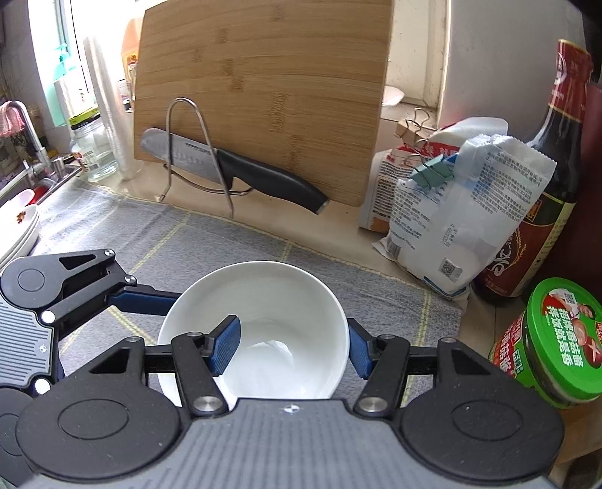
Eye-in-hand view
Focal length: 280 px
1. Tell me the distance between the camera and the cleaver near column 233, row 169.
~275 mm
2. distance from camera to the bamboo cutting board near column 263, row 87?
~240 mm
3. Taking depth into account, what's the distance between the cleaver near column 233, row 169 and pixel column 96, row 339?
~223 mm
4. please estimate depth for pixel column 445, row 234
~204 mm
